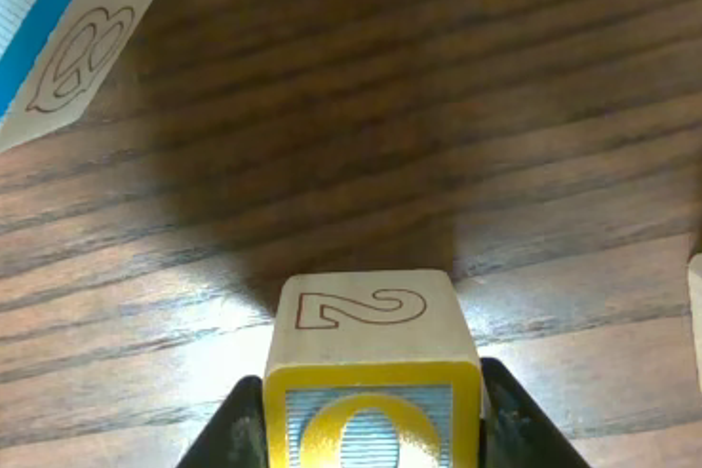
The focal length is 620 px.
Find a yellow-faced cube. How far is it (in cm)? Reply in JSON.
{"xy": [371, 375], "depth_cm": 8.2}
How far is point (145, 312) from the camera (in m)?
0.112
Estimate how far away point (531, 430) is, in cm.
7.1
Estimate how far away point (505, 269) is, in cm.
11.0
